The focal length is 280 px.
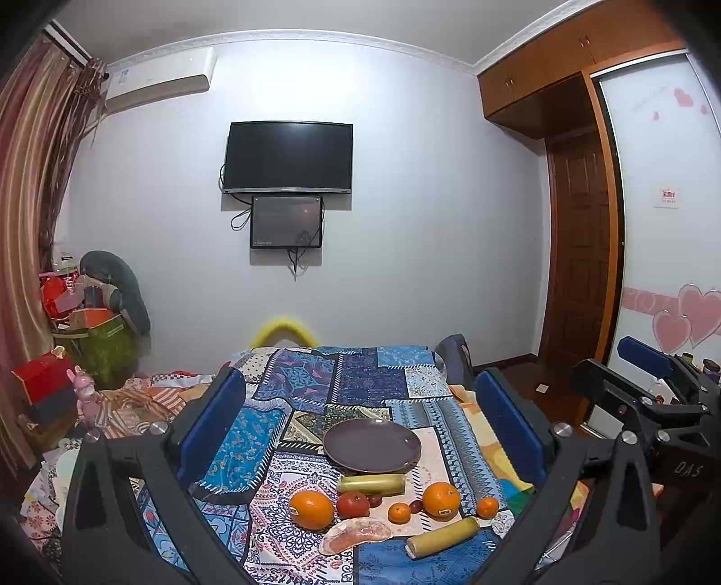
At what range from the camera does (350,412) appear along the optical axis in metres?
0.647

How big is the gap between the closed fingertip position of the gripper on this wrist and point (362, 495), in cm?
34.4

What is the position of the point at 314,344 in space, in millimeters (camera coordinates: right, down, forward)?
(-280, 328, 1630)

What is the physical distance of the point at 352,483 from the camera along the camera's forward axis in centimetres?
37.1

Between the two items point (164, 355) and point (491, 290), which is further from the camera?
point (491, 290)

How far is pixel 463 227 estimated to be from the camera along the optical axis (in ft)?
5.864

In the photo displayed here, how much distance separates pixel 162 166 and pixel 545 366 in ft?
10.708

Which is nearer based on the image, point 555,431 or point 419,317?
point 555,431

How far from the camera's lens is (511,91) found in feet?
4.443

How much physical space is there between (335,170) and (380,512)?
154.3 centimetres

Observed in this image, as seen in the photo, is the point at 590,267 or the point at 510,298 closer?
the point at 590,267

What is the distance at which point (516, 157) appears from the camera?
1.844 metres

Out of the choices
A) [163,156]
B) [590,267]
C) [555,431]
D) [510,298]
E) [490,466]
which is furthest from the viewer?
[510,298]

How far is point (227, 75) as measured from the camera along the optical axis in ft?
4.053

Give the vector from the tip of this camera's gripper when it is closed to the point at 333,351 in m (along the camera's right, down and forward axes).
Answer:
(-0.097, 0.178, 0.810)

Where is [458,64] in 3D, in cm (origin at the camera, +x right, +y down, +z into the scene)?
(78.1, -180.4, 155.9)

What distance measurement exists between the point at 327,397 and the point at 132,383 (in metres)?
0.882

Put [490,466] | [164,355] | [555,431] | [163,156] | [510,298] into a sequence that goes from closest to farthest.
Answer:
[555,431] → [490,466] → [163,156] → [164,355] → [510,298]

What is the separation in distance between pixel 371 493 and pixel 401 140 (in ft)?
5.939

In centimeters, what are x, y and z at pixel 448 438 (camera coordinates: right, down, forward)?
(18.8, 32.3, 51.7)

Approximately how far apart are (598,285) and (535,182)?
1034 mm

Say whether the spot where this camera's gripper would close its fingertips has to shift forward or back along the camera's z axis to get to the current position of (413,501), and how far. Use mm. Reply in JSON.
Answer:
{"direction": "forward", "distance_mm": 204}

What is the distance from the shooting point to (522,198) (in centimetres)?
190.2

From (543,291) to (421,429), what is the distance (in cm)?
210.3

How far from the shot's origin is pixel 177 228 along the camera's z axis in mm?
1340

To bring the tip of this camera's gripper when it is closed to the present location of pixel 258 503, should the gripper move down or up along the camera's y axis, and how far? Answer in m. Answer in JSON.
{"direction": "down", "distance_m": 0.291}

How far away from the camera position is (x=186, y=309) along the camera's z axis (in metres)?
1.416
